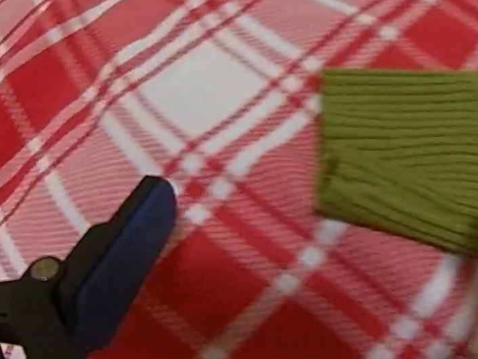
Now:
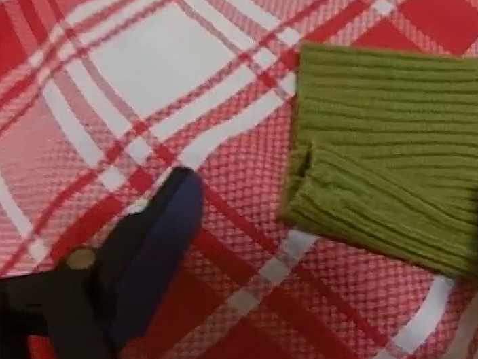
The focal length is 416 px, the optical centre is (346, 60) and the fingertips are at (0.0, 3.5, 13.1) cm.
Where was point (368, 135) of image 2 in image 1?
[383, 141]
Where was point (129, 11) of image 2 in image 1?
[170, 50]
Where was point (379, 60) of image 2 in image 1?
[389, 79]
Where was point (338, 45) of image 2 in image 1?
[353, 68]
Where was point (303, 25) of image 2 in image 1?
[322, 53]
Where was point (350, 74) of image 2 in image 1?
[365, 92]
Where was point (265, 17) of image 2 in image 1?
[290, 48]
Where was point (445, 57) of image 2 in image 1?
[445, 72]
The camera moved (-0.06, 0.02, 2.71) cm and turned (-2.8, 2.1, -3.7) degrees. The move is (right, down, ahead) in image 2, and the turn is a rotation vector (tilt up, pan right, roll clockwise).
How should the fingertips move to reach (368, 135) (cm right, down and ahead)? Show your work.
Same point in image 1: (383, 141)
Lens distortion: small
Without the rotation = (383, 141) rotated by (2.8, -2.1, 3.7) degrees = (363, 122)
Parallax in y = 122 - 135 = -13 px
Pixels from centre = 122 - 60 = 62 px
Depth = (focal length * move down - pixels from centre * move ahead) / parallax = (416 * 0.02 - 62 * 2.71) / (-13) = (8.32 - 168.02) / (-13) = -159.7 / (-13) = 12.3 cm
Right of the camera = (x - centre x) * depth / focal length = (368 - 346) * 12.3 / 416 = 0.7 cm
Down from the camera = (y - centre y) * depth / focal length = (135 - 60) * 12.3 / 416 = 2.2 cm
Offset = (right, down, depth) - fingertips = (0.7, 2.2, 12.3) - (0.0, 3.5, 13.1) = (0.7, -1.3, -0.8) cm
Would the fingertips close on that exact spot? maybe
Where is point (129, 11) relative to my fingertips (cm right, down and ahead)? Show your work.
Same point in image 1: (170, 50)
Lens distortion: too large to triangulate
Depth by eye ~ 14.2 cm
Right of the camera ~ -8.2 cm
Down from the camera ~ -1.9 cm
Offset = (right, down, depth) - fingertips = (-8.2, -1.9, 14.2) - (0.0, 3.5, 13.1) = (-8.2, -5.4, 1.1) cm
Would the fingertips close on that exact spot? no
